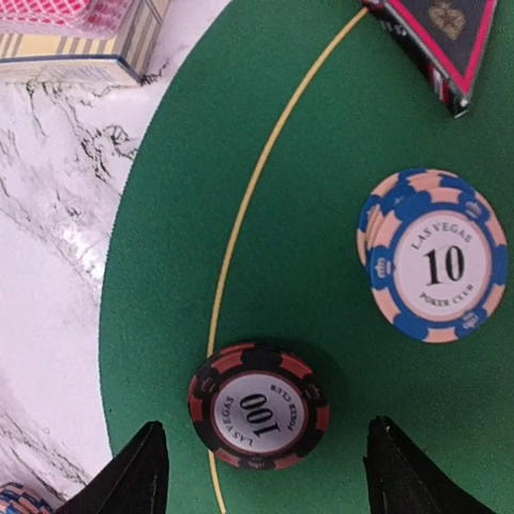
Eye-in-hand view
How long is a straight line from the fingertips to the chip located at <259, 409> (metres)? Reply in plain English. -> The straight-line distance between the gripper tips and the chip located at <259, 409> is 0.01 m.
